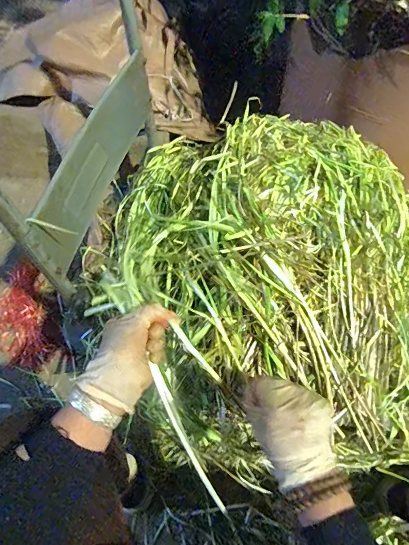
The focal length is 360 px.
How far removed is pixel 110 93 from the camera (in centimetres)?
67.6

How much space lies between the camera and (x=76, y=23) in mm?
1010

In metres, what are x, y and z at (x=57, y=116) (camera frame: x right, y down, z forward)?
(-0.433, -0.456, 1.071)

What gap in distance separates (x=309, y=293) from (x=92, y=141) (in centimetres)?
46.9

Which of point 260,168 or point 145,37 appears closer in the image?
point 260,168

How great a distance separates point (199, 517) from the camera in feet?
2.47

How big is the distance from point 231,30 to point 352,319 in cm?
95.9

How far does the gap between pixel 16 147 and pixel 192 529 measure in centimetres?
115.8

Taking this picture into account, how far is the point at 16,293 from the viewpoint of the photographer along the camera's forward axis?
3.208 feet

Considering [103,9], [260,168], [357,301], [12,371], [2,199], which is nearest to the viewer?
[2,199]

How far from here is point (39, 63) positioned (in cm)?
104.3

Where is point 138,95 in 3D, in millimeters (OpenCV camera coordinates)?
(-141, -376, 776)

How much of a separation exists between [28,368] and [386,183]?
94.0cm

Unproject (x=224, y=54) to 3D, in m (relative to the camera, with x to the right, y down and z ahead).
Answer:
(0.063, -0.674, 1.134)

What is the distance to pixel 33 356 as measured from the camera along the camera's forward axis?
36.21 inches

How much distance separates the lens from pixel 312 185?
0.66 m

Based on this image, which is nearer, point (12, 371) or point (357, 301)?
point (357, 301)

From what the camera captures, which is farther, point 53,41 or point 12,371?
point 53,41

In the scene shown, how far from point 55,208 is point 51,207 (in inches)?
0.42

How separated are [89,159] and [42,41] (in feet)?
2.06

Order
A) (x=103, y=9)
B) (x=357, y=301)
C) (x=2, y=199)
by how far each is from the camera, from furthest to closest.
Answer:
(x=103, y=9) → (x=357, y=301) → (x=2, y=199)

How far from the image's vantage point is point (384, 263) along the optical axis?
1.990 ft

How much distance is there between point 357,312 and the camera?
57.9 cm
